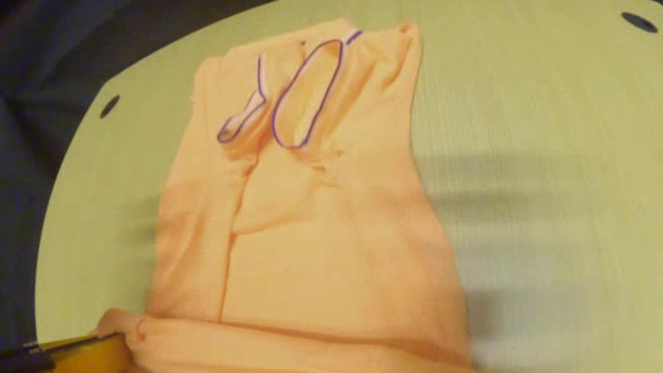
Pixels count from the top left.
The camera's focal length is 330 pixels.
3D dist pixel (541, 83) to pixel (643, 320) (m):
0.229
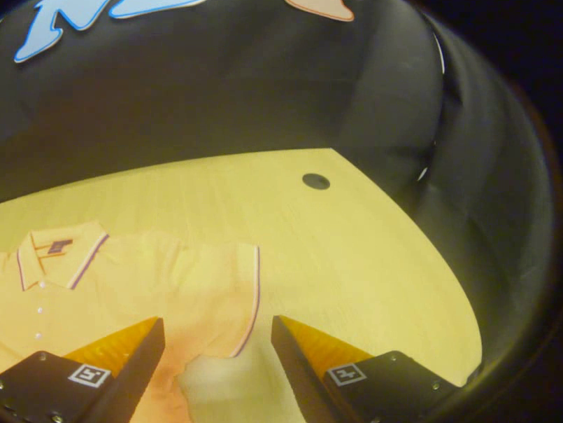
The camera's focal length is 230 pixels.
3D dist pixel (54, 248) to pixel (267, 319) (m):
0.332
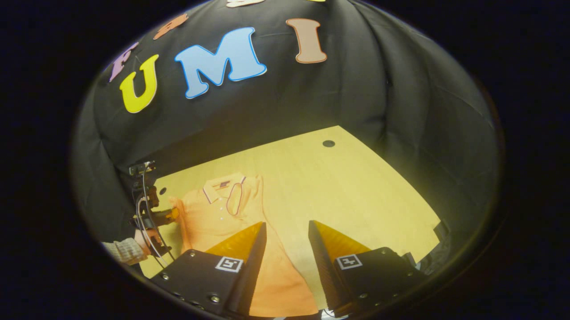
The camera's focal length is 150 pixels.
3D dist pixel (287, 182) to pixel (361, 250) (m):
0.394
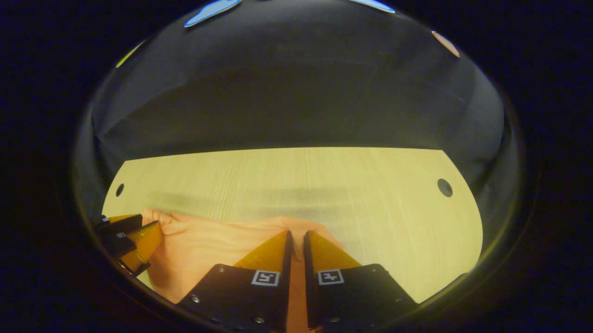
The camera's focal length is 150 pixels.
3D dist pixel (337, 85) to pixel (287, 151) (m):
0.217
